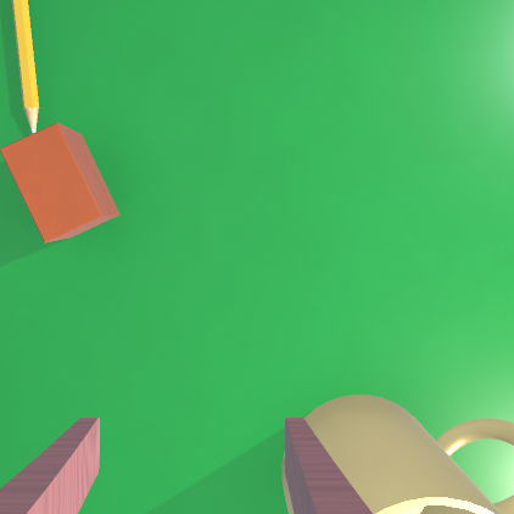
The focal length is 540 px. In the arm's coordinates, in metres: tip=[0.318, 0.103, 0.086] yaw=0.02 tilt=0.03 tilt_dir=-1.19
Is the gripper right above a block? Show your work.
Block: at (59, 182)
Where the gripper would land: (207, 330)
Error right in the picture ≈ -0.068 m
Error up in the picture ≈ 0.079 m
Picture right, in the arm's axes = (cos(yaw), sin(yaw)) = (cos(0.02), sin(0.02)) = (1.000, 0.020)
Picture up, in the arm's axes = (-sin(yaw), cos(yaw)) = (-0.020, 1.000)
Move = error right × picture right + error up × picture up = -0.068 × (1.000, 0.020) + 0.079 × (-0.020, 1.000) = (-0.070, 0.078) m
New position = tip + move = (0.318, 0.103) + (-0.070, 0.078) = (0.248, 0.181) m
Distance to move = √((-0.070)² + 0.078²) = 0.105 m
Lined up (within 0.02 m)? 0.105 ≥ 0.02, so no
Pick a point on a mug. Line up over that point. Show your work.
Mug: at (428, 475)
Where the gripper would land: (207, 330)
Error right in the picture ≈ 0.090 m
Error up in the picture ≈ -0.037 m
Picture right, in the arm's axes = (cos(yaw), sin(yaw)) = (cos(0.02), sin(0.02)) = (1.000, 0.020)
Picture up, in the arm's axes = (-sin(yaw), cos(yaw)) = (-0.020, 1.000)
Move = error right × picture right + error up × picture up = 0.090 × (1.000, 0.020) + (-0.037) × (-0.020, 1.000) = (0.091, -0.035) m
New position = tip + move = (0.318, 0.103) + (0.091, -0.035) = (0.409, 0.068) m
Distance to move = √(0.091² + (-0.035)²) = 0.097 m
Lined up before the move (within 0.02 m)? 0.097 ≥ 0.02, so no
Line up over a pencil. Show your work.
Pencil: at (20, 6)
Where the gripper would land: (207, 330)
Error right in the picture ≈ -0.100 m
Error up in the picture ≈ 0.174 m
Picture right, in the arm's axes = (cos(yaw), sin(yaw)) = (cos(0.02), sin(0.02)) = (1.000, 0.020)
Picture up, in the arm's axes = (-sin(yaw), cos(yaw)) = (-0.020, 1.000)
Move = error right × picture right + error up × picture up = -0.100 × (1.000, 0.020) + 0.174 × (-0.020, 1.000) = (-0.103, 0.172) m
New position = tip + move = (0.318, 0.103) + (-0.103, 0.172) = (0.215, 0.275) m
Distance to move = √((-0.103)² + 0.172²) = 0.200 m
Lined up before the move (within 0.02 m)? 0.200 ≥ 0.02, so no
